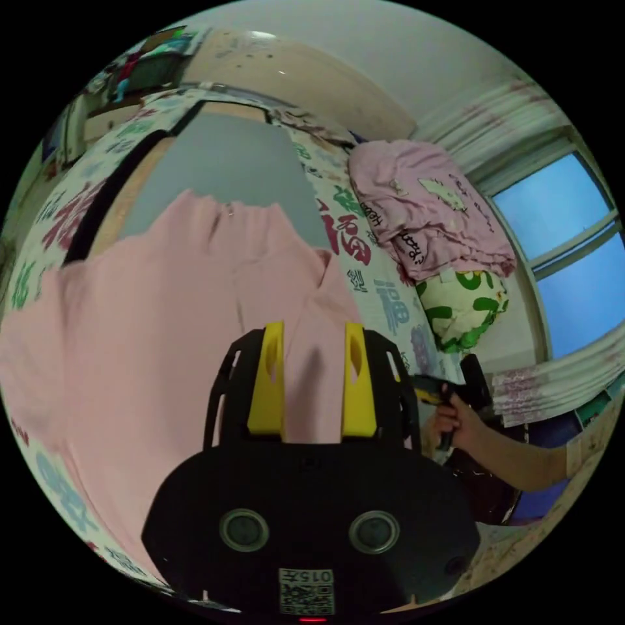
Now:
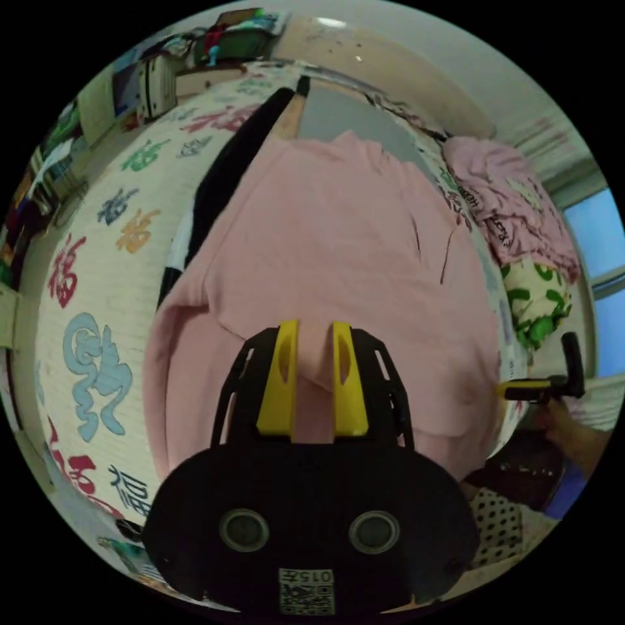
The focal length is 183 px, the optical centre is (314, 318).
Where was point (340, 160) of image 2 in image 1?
[161, 254]
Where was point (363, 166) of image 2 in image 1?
[190, 250]
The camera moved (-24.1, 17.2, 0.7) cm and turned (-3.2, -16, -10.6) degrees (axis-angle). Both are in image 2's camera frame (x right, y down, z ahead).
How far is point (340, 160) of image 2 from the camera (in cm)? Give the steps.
In image 1: (161, 254)
Lens distortion: too large to triangulate
Depth by eye ≈ 31.9 cm
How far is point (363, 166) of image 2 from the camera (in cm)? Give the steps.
In image 1: (190, 250)
Lens distortion: too large to triangulate
Depth by eye ≈ 33.3 cm
